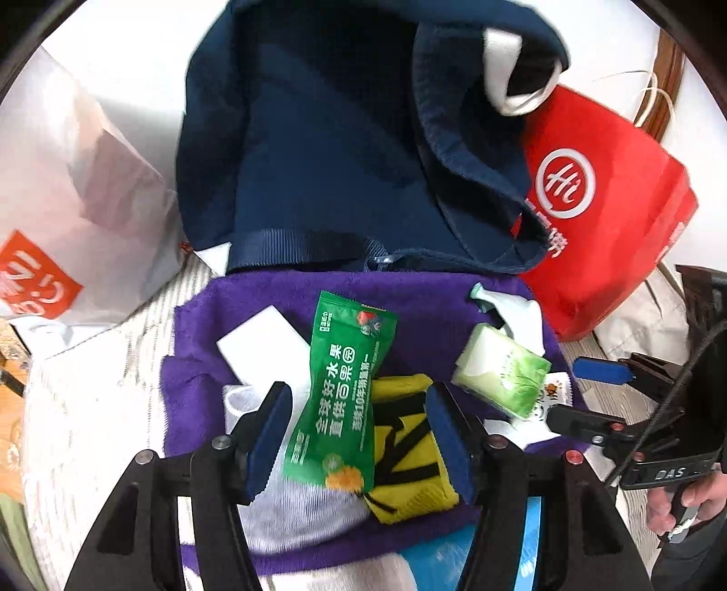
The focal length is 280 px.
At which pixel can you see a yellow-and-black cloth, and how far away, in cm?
[408,454], 17.0 cm

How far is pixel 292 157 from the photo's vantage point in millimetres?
223

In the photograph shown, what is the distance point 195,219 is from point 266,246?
89mm

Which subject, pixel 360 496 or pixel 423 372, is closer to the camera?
pixel 360 496

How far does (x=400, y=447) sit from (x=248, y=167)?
265mm

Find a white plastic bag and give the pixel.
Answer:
(67,205)

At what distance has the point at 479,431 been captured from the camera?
7.7cm

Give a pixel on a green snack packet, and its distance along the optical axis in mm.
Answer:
(340, 390), 165 mm

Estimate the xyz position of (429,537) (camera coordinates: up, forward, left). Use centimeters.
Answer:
(-13.3, 12.4, -4.2)

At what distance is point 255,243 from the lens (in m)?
0.191

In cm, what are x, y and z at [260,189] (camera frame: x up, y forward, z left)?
(11.3, 22.2, 8.9)

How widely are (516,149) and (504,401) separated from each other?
281 mm

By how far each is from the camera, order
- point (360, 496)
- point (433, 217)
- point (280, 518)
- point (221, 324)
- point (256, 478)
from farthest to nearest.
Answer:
point (433, 217) → point (221, 324) → point (360, 496) → point (280, 518) → point (256, 478)

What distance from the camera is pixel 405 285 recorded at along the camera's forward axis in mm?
249

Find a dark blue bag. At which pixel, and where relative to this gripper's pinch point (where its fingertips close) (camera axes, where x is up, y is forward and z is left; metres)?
(340, 159), offset (0.184, 0.106, 0.018)

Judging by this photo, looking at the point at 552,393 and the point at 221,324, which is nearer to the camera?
the point at 221,324

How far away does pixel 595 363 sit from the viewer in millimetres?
166

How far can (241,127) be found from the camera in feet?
0.637

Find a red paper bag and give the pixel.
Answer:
[605, 217]

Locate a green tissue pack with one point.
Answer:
[503, 368]

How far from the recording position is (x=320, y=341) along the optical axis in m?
0.177

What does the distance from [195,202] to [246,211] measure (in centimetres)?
5.1

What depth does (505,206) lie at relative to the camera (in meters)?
0.262
